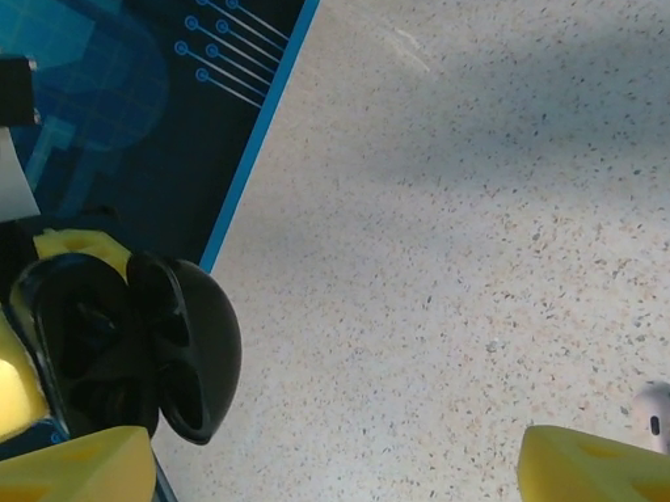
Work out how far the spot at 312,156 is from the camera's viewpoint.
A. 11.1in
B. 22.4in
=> B
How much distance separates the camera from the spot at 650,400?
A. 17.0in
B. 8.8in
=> B
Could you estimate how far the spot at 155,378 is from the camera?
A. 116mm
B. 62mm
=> A
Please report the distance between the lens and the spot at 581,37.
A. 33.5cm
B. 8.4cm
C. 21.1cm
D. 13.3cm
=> A
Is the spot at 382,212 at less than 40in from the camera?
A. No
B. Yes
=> B
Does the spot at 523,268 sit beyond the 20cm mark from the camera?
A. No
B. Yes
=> B
